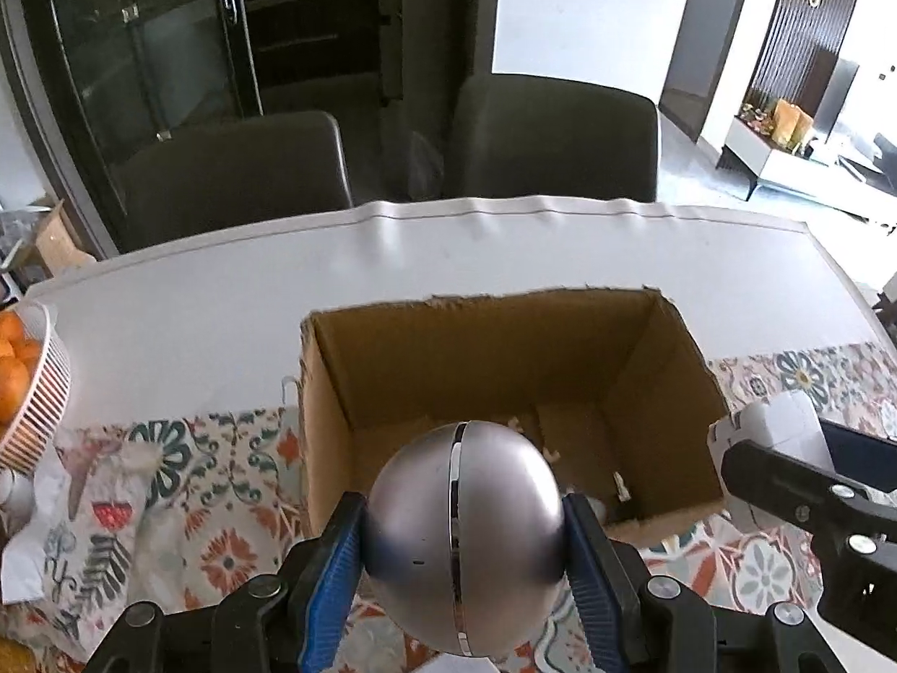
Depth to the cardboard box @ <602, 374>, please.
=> 345 millimetres
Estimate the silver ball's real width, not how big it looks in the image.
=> 48 millimetres
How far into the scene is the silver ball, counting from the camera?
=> 93 millimetres
